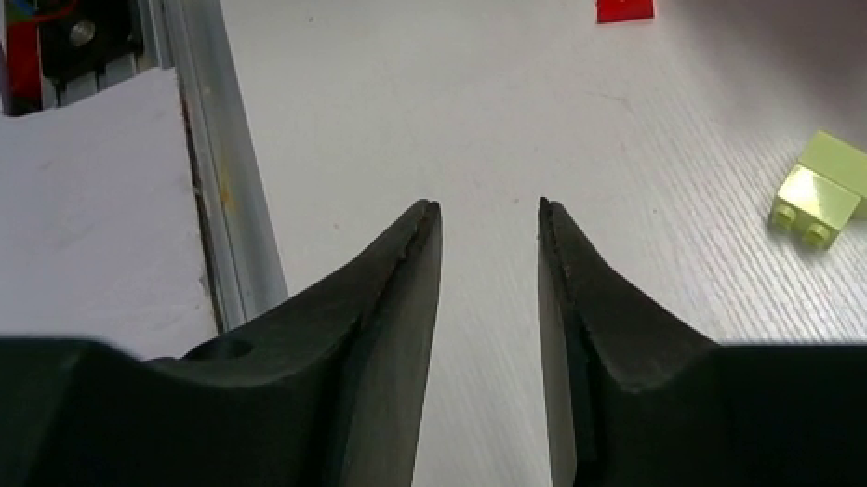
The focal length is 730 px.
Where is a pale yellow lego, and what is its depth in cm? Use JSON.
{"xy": [836, 186], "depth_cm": 32.1}
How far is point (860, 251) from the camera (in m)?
0.338
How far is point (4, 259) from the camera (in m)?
0.440
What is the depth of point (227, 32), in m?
0.477
